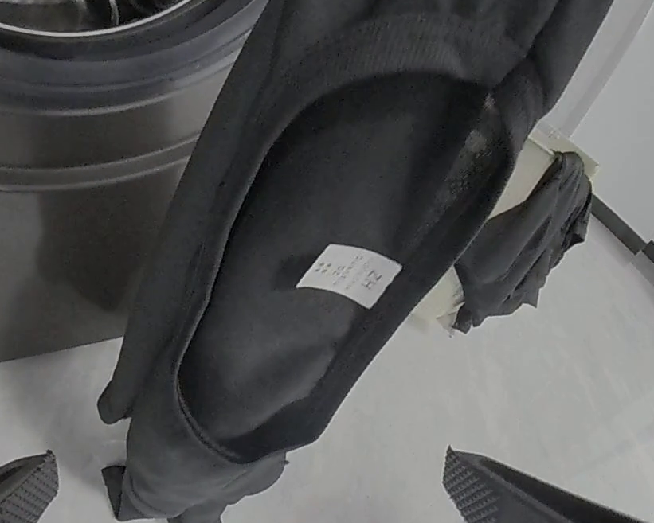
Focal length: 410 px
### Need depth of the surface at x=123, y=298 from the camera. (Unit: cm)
38.7

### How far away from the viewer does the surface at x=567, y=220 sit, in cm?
64.2

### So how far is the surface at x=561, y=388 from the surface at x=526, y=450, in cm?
24.3

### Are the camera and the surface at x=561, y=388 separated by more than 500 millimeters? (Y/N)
Y

